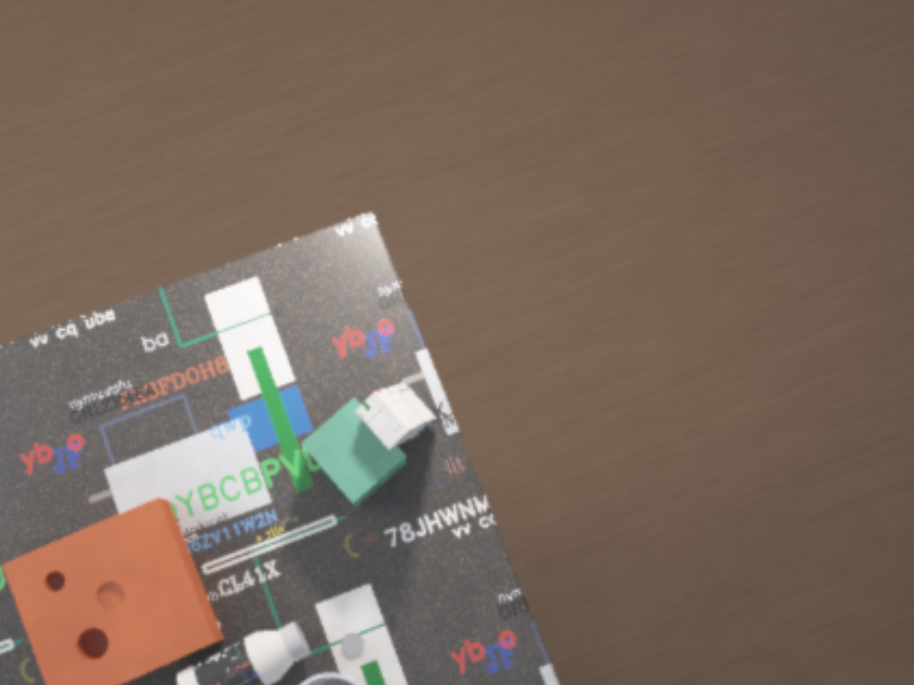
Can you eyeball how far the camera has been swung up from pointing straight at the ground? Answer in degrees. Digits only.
13
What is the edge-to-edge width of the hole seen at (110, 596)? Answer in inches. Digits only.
0.9
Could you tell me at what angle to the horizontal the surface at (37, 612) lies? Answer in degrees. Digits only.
0
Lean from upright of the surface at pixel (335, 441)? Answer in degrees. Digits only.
90
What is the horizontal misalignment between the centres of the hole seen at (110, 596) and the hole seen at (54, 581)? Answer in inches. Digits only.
1.9
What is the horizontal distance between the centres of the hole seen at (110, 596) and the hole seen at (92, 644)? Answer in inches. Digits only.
1.6
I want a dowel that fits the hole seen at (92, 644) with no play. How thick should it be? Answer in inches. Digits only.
1.0
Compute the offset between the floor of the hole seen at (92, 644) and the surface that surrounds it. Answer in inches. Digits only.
1.0
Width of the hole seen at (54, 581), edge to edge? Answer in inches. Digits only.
0.7
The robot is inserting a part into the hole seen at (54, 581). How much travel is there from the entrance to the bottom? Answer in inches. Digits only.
0.6
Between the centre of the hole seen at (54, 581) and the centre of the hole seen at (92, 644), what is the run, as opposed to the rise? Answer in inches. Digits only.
2.4
